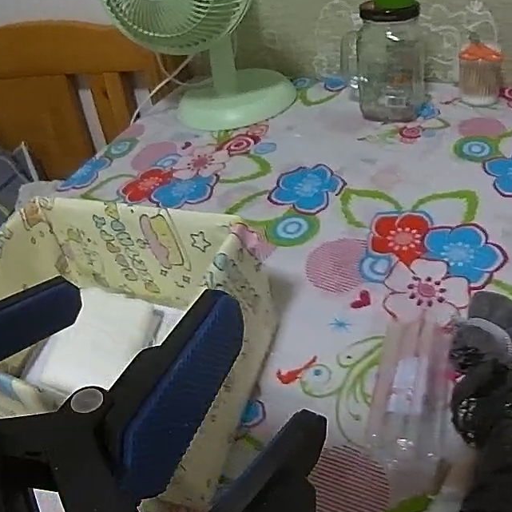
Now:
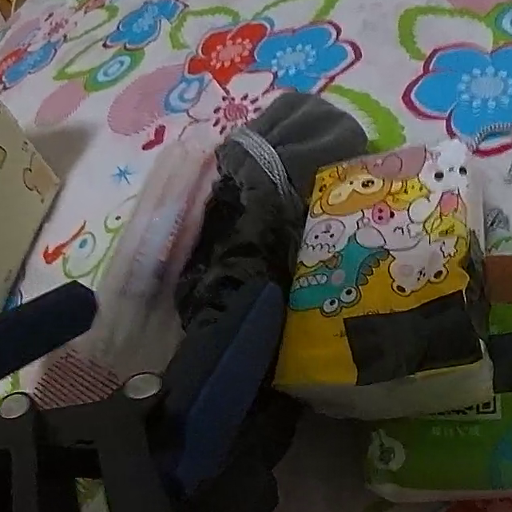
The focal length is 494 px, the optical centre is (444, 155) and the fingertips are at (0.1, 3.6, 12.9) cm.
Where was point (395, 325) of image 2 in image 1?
out of view
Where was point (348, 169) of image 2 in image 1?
out of view
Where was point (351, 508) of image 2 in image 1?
out of view
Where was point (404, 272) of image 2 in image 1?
out of view
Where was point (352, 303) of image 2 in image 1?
out of view
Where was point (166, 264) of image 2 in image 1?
[427, 396]
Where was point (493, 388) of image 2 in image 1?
out of view
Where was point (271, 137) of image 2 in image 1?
[495, 323]
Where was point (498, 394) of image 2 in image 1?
out of view
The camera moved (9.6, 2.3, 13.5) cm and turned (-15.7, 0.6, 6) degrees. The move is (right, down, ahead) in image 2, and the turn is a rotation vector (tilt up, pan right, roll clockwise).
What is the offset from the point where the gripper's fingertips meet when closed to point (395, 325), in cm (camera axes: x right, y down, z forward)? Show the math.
Match in image 1: out of view, so can't triangulate
Depth ≈ 10.6 cm
Right of the camera ≈ -1.1 cm
Down from the camera ≈ 3.8 cm
From the fingertips = (right, down, depth) − fingertips = (-1.1, 3.8, 10.6) − (0.1, 3.6, 12.9) = (-1.2, 0.2, -2.3) cm
Is that point where the fingertips would close? yes
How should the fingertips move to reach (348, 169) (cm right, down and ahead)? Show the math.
Match in image 1: out of view, so can't triangulate
Depth ≈ 14.9 cm
Right of the camera = (x − centre x) × depth ÷ focal length = (348 − 444) × 14.9 ÷ 494 = -2.9 cm
Down from the camera = (y − centre y) × depth ÷ focal length = (169 − 155) × 14.9 ÷ 494 = 0.4 cm
From the fingertips = (right, down, depth) − fingertips = (-2.9, 0.4, 14.9) − (0.1, 3.6, 12.9) = (-3.0, -3.2, 2.0) cm
Is that point where the fingertips would close? no
